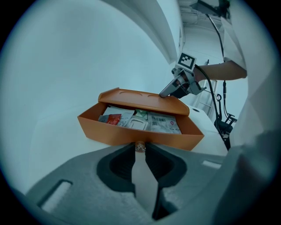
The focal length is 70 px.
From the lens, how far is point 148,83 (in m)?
0.732

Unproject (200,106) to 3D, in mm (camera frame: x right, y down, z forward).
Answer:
(1788, -164, 1600)

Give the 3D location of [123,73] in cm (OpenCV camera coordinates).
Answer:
(-11.1, -25.4, 39.0)

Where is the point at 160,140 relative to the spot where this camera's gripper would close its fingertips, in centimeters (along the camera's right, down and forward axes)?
(2.7, -0.1, 0.2)

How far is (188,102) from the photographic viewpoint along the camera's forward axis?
157.0 centimetres

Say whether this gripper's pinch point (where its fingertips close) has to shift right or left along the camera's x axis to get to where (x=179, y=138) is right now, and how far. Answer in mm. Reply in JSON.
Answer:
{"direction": "right", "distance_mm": 65}

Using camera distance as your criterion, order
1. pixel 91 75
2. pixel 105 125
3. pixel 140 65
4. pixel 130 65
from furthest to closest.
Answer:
pixel 140 65
pixel 130 65
pixel 91 75
pixel 105 125

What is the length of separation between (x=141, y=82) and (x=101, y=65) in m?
0.413

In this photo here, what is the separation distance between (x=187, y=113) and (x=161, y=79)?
1.109 metres

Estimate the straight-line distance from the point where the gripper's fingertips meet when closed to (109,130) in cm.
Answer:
6.7

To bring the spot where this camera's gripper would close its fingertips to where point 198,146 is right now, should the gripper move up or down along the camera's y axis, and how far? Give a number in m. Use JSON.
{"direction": "down", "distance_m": 0.065}

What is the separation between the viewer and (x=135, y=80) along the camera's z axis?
51.8cm

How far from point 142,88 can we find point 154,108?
0.559 meters

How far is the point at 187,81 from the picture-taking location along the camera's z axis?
0.190 m

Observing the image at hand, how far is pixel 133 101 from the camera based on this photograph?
0.160 meters

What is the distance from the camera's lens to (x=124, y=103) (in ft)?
0.507

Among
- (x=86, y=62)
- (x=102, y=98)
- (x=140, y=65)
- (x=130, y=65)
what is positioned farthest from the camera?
(x=140, y=65)

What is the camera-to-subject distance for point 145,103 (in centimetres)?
15.9

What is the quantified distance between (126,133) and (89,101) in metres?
0.300

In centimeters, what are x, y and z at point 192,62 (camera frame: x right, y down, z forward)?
(16.6, -15.9, 15.1)

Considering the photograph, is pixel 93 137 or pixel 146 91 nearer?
pixel 93 137

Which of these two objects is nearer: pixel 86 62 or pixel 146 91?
pixel 86 62

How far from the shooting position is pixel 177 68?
0.201m

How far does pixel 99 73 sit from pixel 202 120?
60.6 cm

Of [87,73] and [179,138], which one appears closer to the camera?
[179,138]

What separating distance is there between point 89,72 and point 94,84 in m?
0.061

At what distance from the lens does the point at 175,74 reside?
8.41 inches
